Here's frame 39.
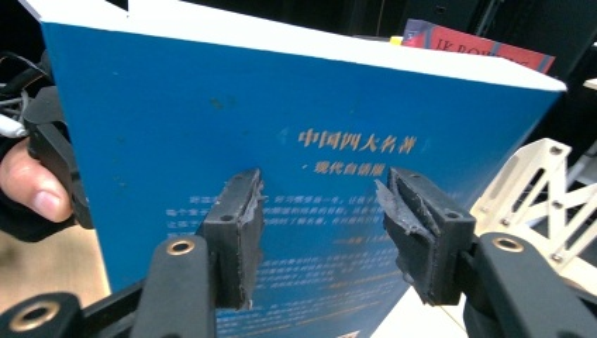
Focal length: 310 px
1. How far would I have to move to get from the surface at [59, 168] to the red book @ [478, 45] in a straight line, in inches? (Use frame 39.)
roughly 13.6 inches
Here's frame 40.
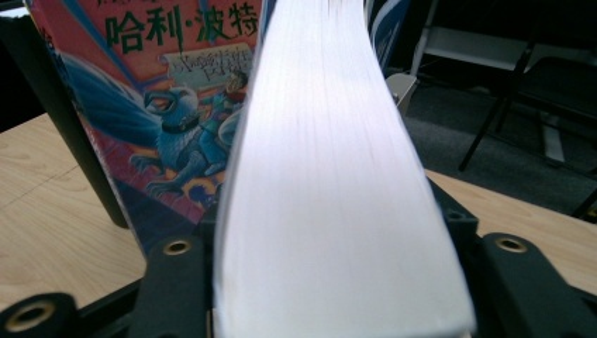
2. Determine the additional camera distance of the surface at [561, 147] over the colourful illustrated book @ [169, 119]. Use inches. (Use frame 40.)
48.4 inches.
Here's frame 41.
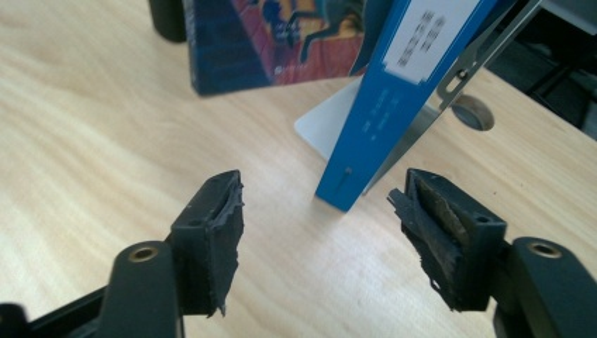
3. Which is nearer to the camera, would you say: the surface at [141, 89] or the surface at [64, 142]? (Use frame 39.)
the surface at [141, 89]
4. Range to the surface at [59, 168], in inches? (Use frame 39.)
That's 6.4 inches.
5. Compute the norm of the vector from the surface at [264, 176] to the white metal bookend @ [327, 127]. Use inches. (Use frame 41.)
That's roughly 2.9 inches.
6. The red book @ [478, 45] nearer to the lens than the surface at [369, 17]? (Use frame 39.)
Yes.
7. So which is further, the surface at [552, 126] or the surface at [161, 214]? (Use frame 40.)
That would be the surface at [552, 126].
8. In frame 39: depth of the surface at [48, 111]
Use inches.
About 6.2 inches from the camera.
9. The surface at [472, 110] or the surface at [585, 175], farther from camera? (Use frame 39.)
The surface at [585, 175] lies farther out.
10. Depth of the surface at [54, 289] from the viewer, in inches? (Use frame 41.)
I'd say 6.5 inches.
